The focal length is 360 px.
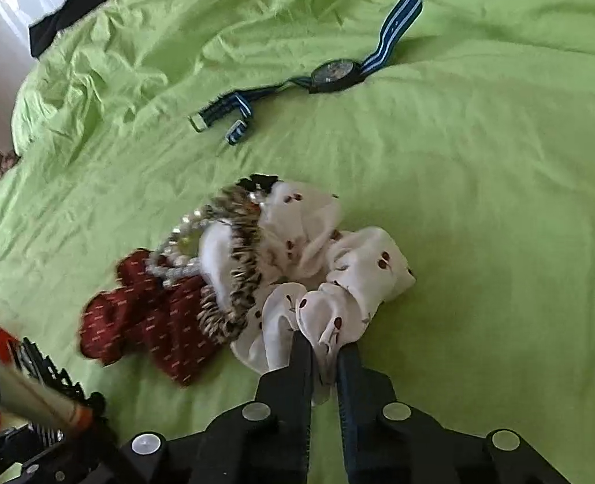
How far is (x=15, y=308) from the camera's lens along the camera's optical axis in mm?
304

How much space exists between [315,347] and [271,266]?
0.041 meters

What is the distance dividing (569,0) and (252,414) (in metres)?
0.294

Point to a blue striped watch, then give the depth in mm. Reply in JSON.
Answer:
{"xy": [331, 73], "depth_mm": 265}

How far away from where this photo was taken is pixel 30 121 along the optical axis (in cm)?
53.3

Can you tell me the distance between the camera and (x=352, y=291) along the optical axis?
0.120 m

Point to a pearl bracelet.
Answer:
(178, 250)

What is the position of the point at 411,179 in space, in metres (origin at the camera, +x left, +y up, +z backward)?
(-0.057, 0.032, -0.171)

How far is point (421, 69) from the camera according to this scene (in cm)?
21.9

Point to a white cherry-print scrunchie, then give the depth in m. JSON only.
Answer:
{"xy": [342, 279], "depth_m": 0.125}

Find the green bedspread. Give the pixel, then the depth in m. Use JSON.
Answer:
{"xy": [556, 198], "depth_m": 0.123}

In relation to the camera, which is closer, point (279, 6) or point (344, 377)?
point (344, 377)

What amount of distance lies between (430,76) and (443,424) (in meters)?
0.210

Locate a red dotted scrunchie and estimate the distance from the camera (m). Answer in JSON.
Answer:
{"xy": [146, 319], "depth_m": 0.156}

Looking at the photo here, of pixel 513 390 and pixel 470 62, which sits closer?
pixel 513 390

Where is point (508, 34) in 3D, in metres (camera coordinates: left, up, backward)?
(-0.149, 0.152, -0.190)

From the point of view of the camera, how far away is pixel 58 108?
0.494 metres

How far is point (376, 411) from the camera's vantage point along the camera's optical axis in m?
0.077

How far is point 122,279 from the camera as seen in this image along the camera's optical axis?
0.606 ft

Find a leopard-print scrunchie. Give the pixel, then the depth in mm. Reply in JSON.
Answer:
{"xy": [238, 267], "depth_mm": 134}

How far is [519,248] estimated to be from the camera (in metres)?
0.123

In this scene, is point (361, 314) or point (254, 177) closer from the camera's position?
point (361, 314)

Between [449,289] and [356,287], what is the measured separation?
0.041 m
